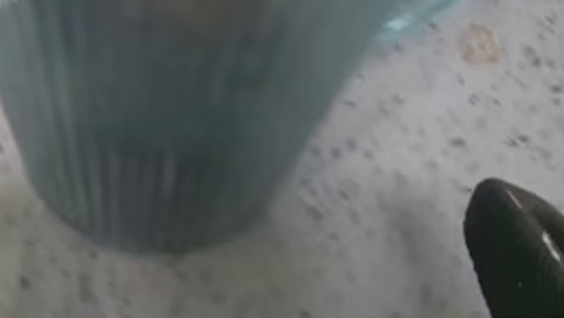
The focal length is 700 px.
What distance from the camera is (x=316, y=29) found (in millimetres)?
98

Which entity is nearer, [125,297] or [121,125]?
[121,125]

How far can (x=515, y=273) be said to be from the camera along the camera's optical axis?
0.115 meters

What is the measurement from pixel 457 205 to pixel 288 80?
100 mm

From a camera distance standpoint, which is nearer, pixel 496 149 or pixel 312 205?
pixel 312 205

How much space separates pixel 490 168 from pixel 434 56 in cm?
3.8

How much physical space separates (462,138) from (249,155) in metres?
0.094

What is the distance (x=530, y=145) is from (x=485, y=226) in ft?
0.302

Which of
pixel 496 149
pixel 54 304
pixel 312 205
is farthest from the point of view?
pixel 496 149

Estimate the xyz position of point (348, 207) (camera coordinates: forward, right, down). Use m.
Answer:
(0.187, 0.016, 0.013)

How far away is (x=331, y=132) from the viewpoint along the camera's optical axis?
19.8 cm

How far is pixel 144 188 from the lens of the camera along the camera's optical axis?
133 mm

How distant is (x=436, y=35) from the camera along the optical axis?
0.737ft

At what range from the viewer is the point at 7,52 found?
104 mm

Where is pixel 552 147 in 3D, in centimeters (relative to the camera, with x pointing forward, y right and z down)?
(21.3, 7.4, -0.2)

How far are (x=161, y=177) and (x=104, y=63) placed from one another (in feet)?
0.116

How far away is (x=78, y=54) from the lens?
0.315 feet

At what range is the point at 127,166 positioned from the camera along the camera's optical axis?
124 mm

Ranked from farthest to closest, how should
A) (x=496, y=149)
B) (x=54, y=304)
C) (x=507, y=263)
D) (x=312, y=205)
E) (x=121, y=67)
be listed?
(x=496, y=149), (x=312, y=205), (x=54, y=304), (x=507, y=263), (x=121, y=67)

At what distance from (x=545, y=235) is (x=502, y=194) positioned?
1.2 cm

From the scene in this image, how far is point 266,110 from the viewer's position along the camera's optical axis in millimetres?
115

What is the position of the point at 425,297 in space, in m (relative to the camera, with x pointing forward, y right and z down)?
(0.179, 0.035, 0.035)

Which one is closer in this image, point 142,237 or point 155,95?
point 155,95
